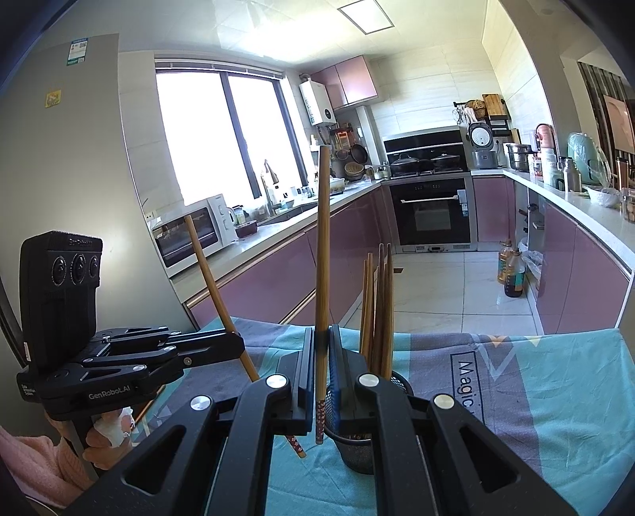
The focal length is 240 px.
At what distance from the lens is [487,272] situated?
1.707 m

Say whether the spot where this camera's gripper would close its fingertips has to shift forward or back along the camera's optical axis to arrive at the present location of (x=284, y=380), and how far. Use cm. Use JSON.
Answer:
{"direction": "back", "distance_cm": 5.5}

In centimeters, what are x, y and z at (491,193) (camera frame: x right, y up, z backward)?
(158.4, 75.1, -174.0)

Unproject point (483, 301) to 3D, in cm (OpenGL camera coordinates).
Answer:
(115.5, -18.2, -142.8)

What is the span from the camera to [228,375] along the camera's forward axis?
40.1 centimetres

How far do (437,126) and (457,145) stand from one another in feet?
1.174

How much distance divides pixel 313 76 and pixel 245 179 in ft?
5.741

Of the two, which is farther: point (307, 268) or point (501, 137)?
point (501, 137)

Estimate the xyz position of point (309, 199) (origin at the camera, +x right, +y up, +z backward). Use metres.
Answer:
(-0.086, 0.685, -2.135)

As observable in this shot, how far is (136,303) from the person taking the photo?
487mm

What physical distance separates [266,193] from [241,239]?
2.145 ft

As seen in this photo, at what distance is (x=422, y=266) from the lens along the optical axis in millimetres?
2130

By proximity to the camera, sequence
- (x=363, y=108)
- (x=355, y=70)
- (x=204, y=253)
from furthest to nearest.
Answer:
1. (x=363, y=108)
2. (x=355, y=70)
3. (x=204, y=253)

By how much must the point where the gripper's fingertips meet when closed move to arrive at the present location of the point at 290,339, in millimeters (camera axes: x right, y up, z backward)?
(-55, -86, -319)

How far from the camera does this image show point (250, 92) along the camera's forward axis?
1.743 metres

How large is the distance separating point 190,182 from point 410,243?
212.1 centimetres

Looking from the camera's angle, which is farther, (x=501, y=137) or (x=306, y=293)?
(x=501, y=137)

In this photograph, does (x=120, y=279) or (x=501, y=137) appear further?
(x=501, y=137)

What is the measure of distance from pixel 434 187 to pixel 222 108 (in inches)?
78.72

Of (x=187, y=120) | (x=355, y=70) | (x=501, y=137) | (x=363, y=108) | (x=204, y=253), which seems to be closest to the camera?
(x=204, y=253)

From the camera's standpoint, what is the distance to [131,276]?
47.8cm

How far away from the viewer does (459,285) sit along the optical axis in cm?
169.8

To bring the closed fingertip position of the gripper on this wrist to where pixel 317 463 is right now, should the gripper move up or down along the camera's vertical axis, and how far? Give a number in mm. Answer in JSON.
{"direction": "down", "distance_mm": 182}

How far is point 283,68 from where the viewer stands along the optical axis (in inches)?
73.11

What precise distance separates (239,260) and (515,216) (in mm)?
2128

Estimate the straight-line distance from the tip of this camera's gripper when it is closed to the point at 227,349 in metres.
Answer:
0.070

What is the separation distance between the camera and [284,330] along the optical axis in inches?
19.72
